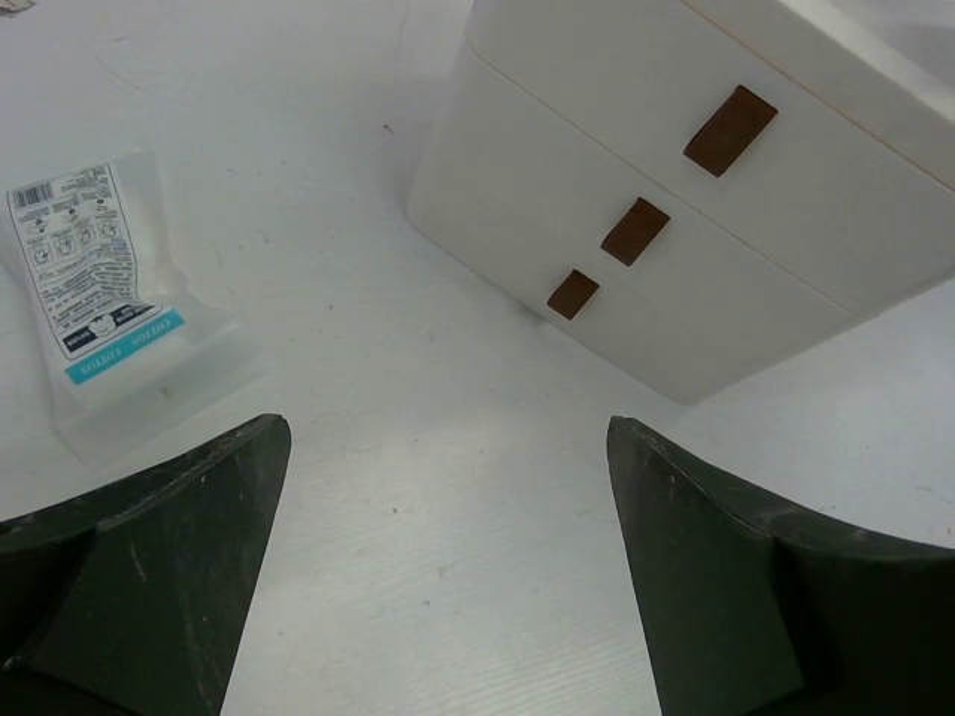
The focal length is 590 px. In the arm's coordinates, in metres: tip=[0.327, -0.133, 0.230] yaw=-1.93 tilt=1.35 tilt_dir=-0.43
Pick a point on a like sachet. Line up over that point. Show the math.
Like sachet: pixel (103, 282)
Where the gripper would land: (342, 550)
Gap right in the image ~ -0.141 m
Gap up in the image ~ 0.117 m
Image right, in the arm's axes = (cos(yaw), sin(yaw)) = (cos(-1.93), sin(-1.93)) = (-0.352, -0.936)
Image up, in the arm's axes = (-sin(yaw), cos(yaw)) = (0.936, -0.352)
Move = gap right * image right + gap up * image up = -0.141 * (-0.352, -0.936) + 0.117 * (0.936, -0.352) = (0.159, 0.091) m
Goal = tip + move = (0.327, -0.133) + (0.159, 0.091) = (0.486, -0.042) m
Distance to move = sqrt(0.159**2 + 0.091**2) = 0.183 m
Lined up before the move (within 0.02 m)? 0.183 >= 0.02, so no
